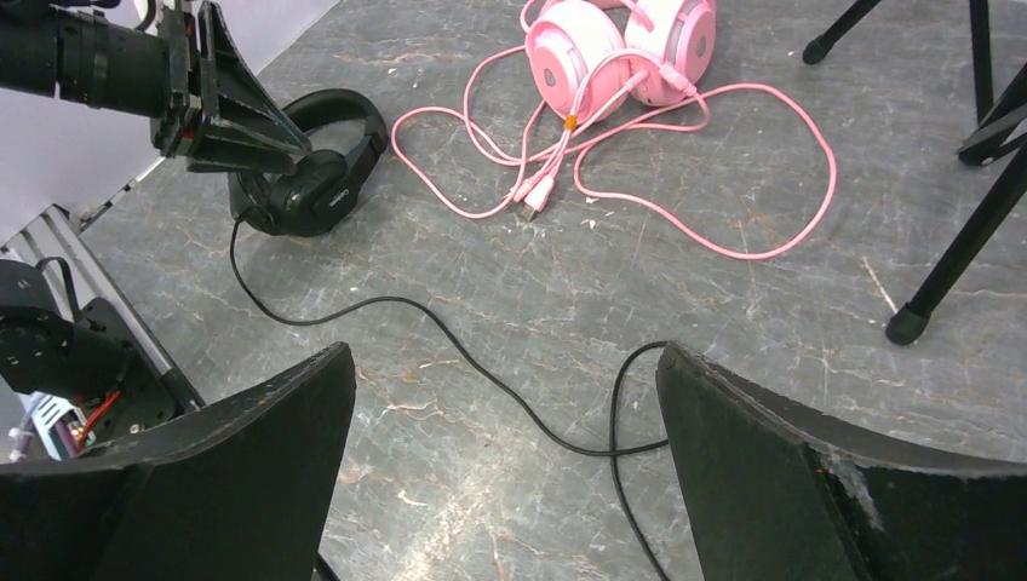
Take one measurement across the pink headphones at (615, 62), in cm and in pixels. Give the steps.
True size: about 15.3 cm
Edge pixels: (531, 62), (709, 62)
Apparent size = 709 - 531 = 178 px
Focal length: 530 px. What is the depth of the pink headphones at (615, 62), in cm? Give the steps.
Distance = focal length * true size / apparent size = 530 * 15.3 / 178 = 45.6 cm
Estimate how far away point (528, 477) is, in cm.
36.4
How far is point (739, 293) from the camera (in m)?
0.386
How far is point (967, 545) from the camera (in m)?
0.052
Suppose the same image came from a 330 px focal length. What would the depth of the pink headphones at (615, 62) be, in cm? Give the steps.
Distance = focal length * true size / apparent size = 330 * 15.3 / 178 = 28.4 cm
